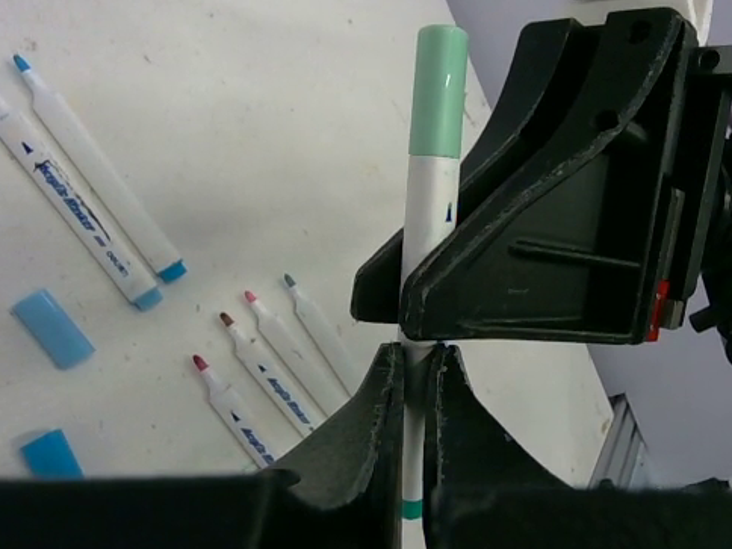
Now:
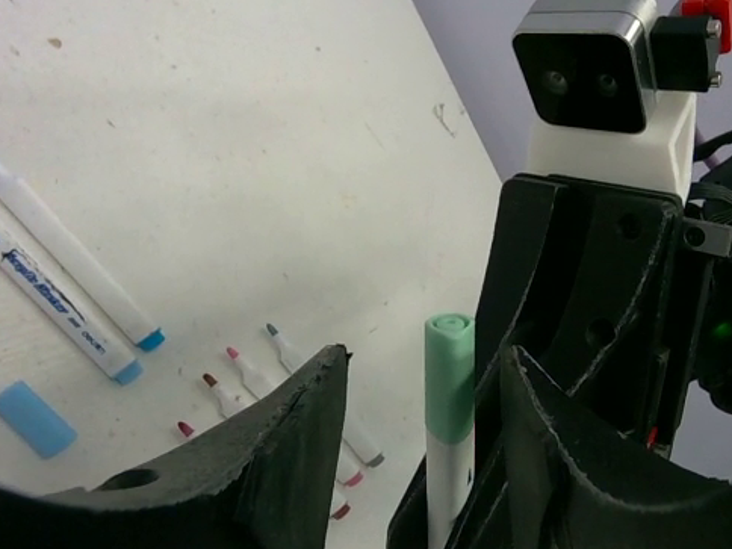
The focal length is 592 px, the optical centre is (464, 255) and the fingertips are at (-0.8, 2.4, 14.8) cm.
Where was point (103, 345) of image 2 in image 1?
[126, 267]
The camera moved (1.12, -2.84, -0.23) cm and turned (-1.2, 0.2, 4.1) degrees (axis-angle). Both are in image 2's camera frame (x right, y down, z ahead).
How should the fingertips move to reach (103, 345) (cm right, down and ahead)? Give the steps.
Same point in image 1: (126, 267)
Lens distortion: small
Without the rotation = (126, 267) rotated by (1.2, -0.2, -4.1) degrees = (125, 279)
Disparity in y = 279 - 345 = -66 px
Pixels from centre = 279 - 255 = 24 px
Depth = (focal length * move down - pixels from centre * move ahead) / disparity = (592 * (-2.84) - 24 * (-0.23)) / (-66) = (-1681.28 - (-5.52)) / (-66) = -1675.76 / (-66) = 25.4 cm
Right of the camera: about -15.8 cm
Down from the camera: about 3.9 cm
Offset = (right, down, depth) - fingertips = (-15.8, 3.9, 25.4) - (-0.8, 2.4, 14.8) = (-15.0, 1.5, 10.6) cm
Between the fingers? no
